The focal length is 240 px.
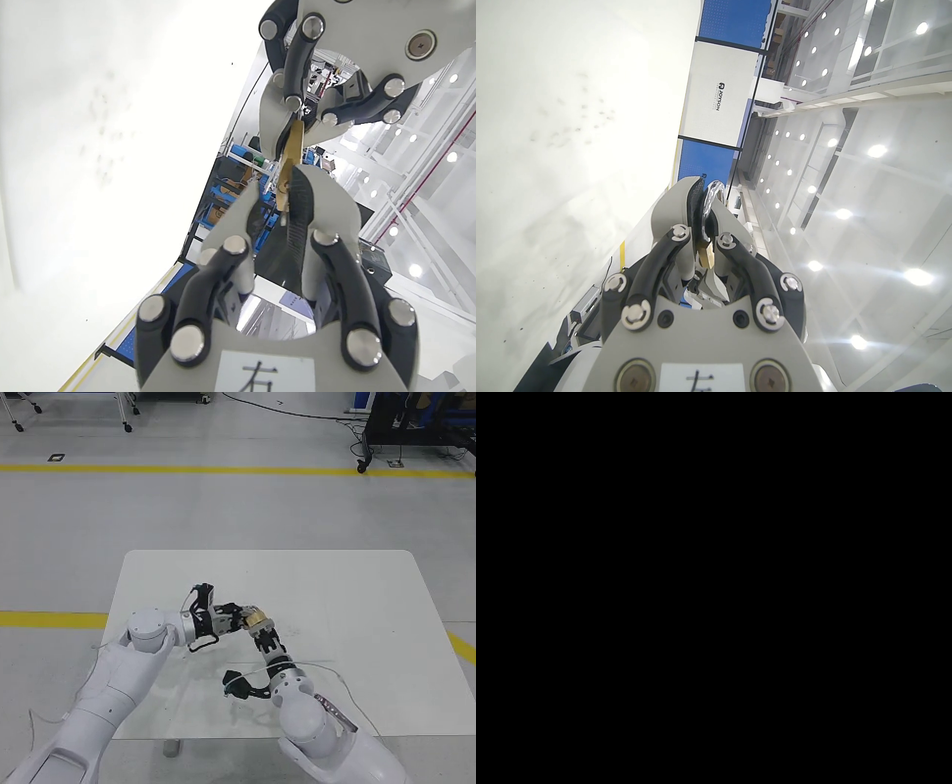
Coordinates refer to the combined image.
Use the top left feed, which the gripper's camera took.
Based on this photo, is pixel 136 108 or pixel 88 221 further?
pixel 88 221

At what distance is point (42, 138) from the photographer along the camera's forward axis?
0.580 feet

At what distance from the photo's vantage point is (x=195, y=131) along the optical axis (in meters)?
0.390

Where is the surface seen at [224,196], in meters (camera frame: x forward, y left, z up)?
(2.958, 0.142, -0.001)

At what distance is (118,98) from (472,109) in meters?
7.181

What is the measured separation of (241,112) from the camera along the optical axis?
3118 millimetres

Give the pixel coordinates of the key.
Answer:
(284,191)

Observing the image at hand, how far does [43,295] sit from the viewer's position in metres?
0.269

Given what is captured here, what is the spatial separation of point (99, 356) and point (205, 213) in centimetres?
187.2

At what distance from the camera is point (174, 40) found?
23.5cm

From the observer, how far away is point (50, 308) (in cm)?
29.1

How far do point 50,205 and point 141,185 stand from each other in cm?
12.3

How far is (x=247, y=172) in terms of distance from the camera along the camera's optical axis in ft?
10.431

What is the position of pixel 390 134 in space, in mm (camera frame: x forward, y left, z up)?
(6383, -4497, 1785)

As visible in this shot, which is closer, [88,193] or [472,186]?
[88,193]

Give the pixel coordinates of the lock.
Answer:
(297,137)

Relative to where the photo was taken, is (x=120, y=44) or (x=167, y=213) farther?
(x=167, y=213)

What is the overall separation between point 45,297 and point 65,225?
95 mm

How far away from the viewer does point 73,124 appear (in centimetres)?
19.2
